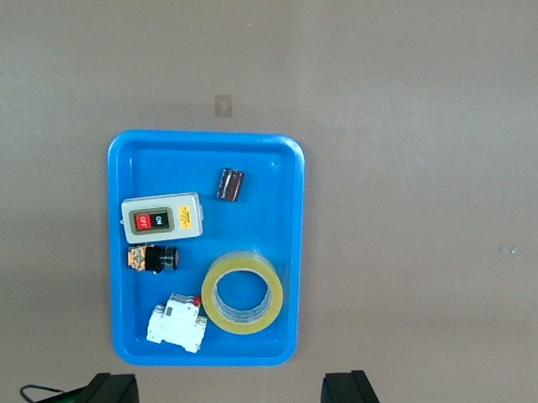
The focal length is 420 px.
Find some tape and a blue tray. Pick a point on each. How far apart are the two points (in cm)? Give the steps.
Tape: pixel (235, 321), depth ~ 58.3 cm
Blue tray: pixel (149, 162), depth ~ 57.9 cm
Offset across the image ~ 25.2 cm
Depth offset = 58.3 - 57.9 = 0.4 cm
Distance = sqrt(offset across the image**2 + depth offset**2) = sqrt(25.2**2 + 0.4**2) = 25.2 cm
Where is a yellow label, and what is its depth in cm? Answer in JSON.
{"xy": [184, 216], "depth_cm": 54.6}
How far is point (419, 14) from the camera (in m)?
0.565
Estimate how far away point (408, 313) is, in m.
0.639
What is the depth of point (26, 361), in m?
0.621
